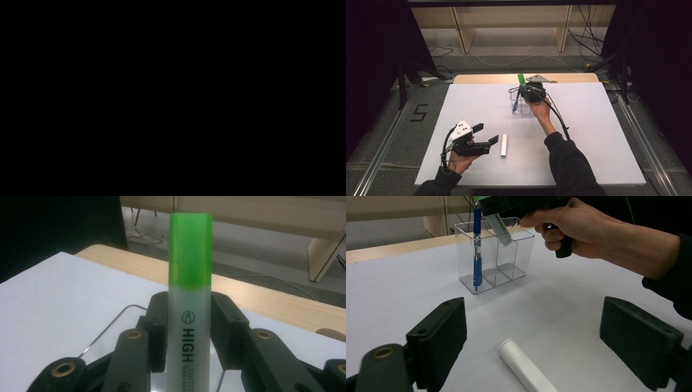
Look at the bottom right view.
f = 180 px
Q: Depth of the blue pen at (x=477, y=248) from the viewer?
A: 25.2 cm
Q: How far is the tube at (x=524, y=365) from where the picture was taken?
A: 19.5 cm
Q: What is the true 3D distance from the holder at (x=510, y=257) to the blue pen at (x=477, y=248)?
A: 7.1 cm
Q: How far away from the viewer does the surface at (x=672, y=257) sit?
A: 21.4 cm
